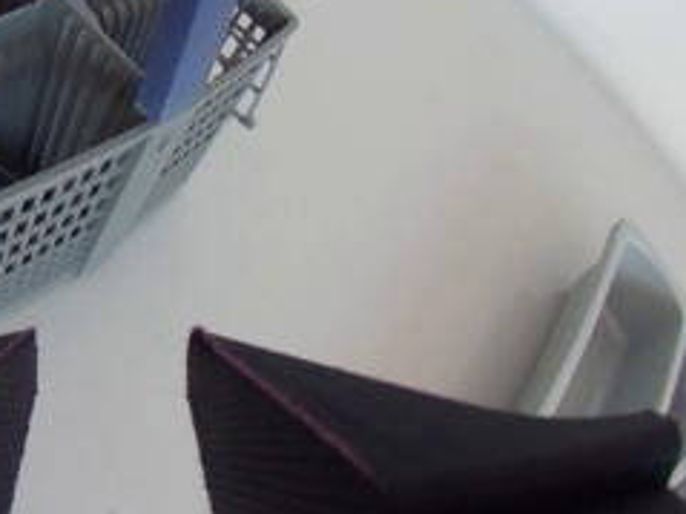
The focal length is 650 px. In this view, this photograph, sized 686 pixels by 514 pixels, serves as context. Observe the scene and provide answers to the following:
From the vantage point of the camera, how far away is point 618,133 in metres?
0.610

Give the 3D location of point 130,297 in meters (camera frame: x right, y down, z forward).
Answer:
(-0.092, 0.018, 0.275)

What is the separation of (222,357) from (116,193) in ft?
0.413

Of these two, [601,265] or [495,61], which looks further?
[495,61]

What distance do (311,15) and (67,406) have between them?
1.024 feet

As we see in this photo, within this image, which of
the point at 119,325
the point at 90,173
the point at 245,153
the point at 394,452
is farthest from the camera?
the point at 245,153

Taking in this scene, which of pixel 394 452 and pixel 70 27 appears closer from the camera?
pixel 394 452

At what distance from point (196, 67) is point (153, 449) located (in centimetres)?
16.1

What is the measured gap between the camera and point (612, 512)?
55 millimetres

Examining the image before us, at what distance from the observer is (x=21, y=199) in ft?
0.512

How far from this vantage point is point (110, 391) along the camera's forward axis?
9.93 inches

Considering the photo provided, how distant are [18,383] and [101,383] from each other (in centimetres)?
16.9

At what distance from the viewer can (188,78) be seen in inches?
6.53

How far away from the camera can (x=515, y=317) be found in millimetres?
403

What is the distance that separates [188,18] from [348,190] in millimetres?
231

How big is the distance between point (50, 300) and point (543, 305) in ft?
1.015

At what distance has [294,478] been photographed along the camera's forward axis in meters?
0.071

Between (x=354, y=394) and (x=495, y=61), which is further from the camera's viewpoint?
(x=495, y=61)

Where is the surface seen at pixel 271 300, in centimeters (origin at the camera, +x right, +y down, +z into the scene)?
(-3.4, 2.1, 31.4)

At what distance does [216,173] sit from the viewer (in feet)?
1.080

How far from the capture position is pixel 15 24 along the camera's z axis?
0.179 meters

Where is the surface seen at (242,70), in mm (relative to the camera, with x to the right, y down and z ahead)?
(-33, -64, 215)

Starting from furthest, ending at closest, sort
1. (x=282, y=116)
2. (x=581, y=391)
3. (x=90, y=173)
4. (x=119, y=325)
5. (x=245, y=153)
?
(x=581, y=391)
(x=282, y=116)
(x=245, y=153)
(x=119, y=325)
(x=90, y=173)
